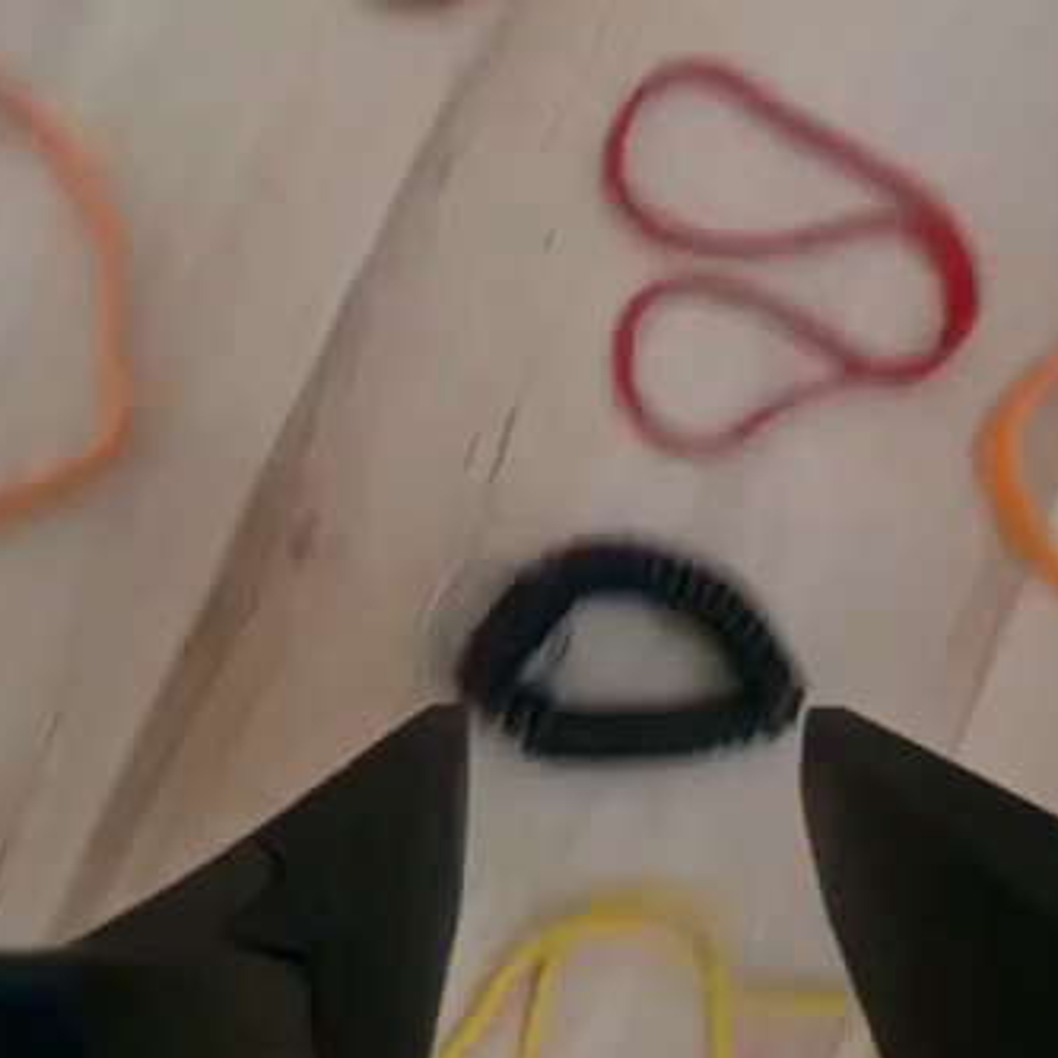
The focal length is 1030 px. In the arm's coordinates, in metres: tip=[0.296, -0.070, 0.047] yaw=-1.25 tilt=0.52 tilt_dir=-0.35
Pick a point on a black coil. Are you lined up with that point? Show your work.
Black coil: pixel (592, 570)
Spot straight below the gripper: (505, 721)
Error right in the image ≈ 0.015 m
Error up in the image ≈ 0.023 m
Image right, in the arm's axes = (cos(yaw), sin(yaw)) = (cos(-1.25), sin(-1.25)) = (0.315, -0.949)
Image up, in the arm's axes = (-sin(yaw), cos(yaw)) = (0.949, 0.315)
Move = error right * image right + error up * image up = 0.015 * (0.315, -0.949) + 0.023 * (0.949, 0.315) = (0.027, -0.007) m
New position = tip + move = (0.296, -0.070) + (0.027, -0.007) = (0.323, -0.077) m
Distance to move = sqrt(0.027^2 + (-0.007)^2) = 0.028 m
Lined up (within 0.02 m)? 0.028 >= 0.02, so no
